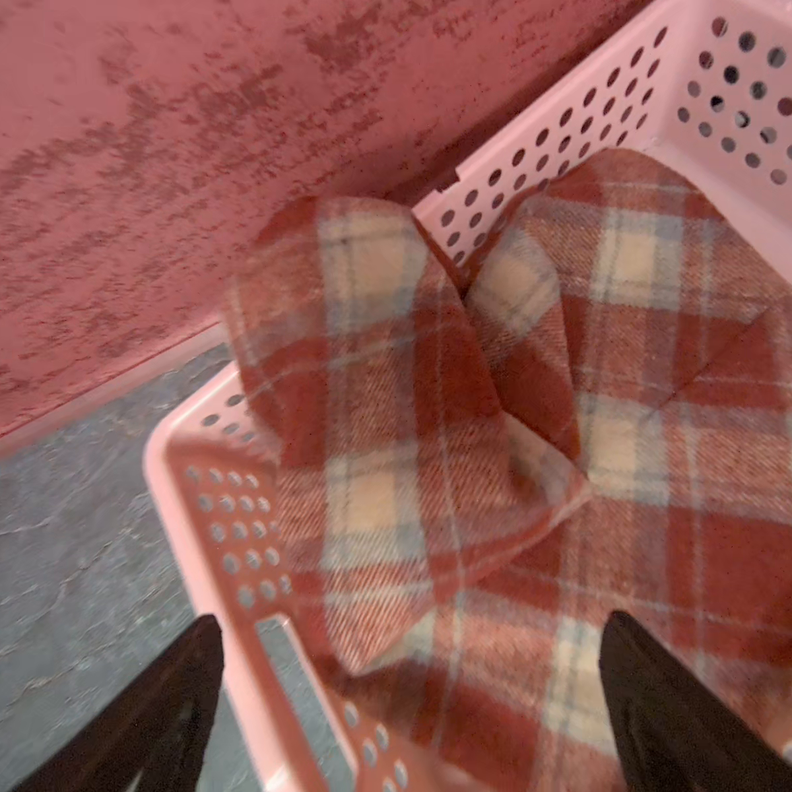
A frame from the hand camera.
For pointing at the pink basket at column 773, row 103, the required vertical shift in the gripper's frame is up.
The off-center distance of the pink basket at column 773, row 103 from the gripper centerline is 7 inches right.
